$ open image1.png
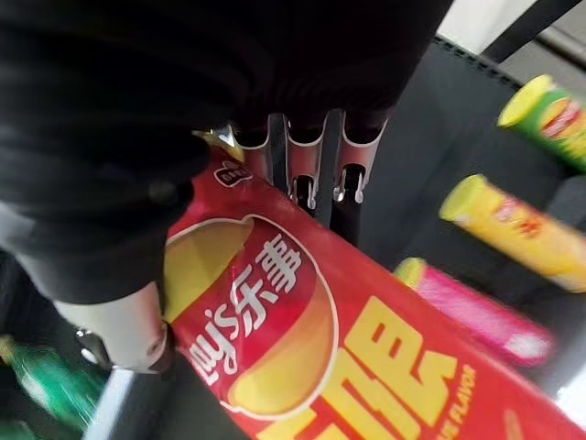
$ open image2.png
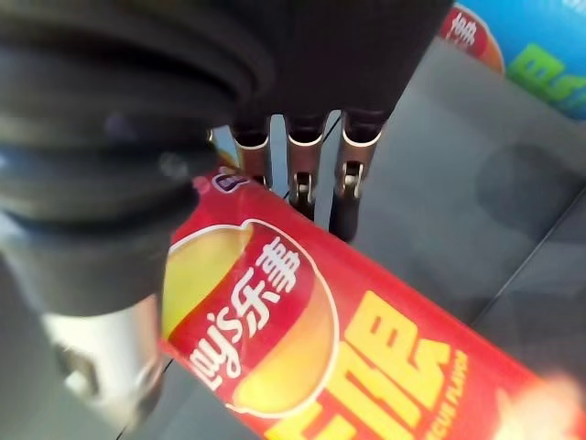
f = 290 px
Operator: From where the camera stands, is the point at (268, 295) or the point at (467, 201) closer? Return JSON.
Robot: {"value": "point at (268, 295)"}
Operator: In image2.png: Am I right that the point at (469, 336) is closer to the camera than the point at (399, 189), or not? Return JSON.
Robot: {"value": true}
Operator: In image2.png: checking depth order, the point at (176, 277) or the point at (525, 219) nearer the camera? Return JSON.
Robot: {"value": "point at (176, 277)"}
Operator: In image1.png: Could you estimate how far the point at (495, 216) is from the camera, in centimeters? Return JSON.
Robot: {"value_cm": 37.9}
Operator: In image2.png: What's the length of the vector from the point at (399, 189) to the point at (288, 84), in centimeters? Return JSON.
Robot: {"value_cm": 23.9}
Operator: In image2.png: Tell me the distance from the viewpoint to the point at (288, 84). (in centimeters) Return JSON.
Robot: {"value_cm": 7.7}
